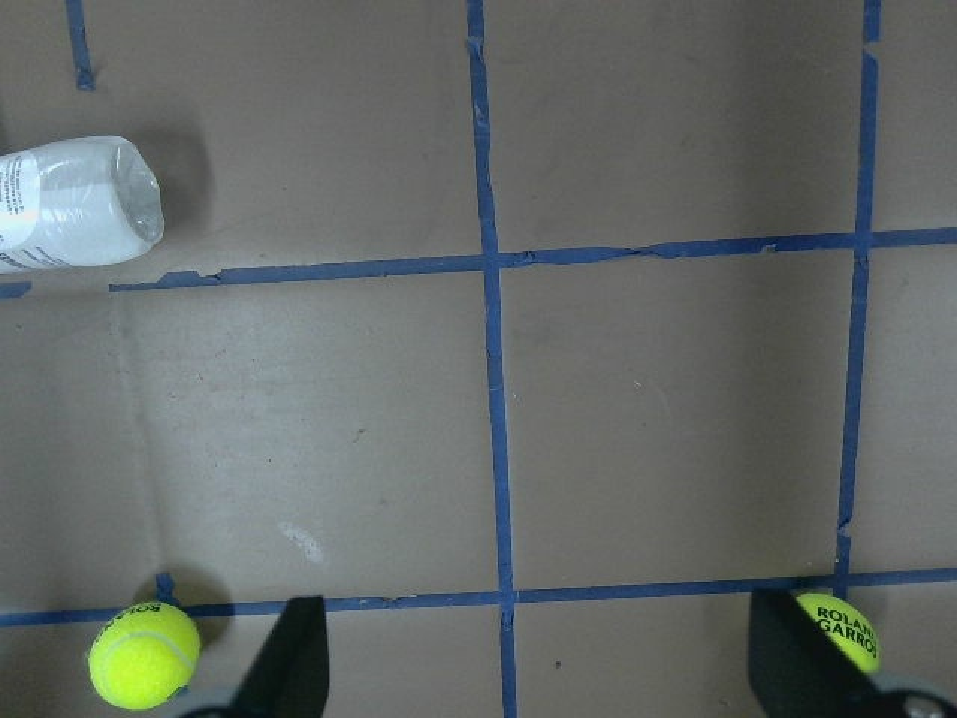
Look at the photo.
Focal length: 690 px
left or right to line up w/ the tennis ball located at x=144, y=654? left
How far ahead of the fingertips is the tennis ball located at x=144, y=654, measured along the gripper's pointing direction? 27.0cm
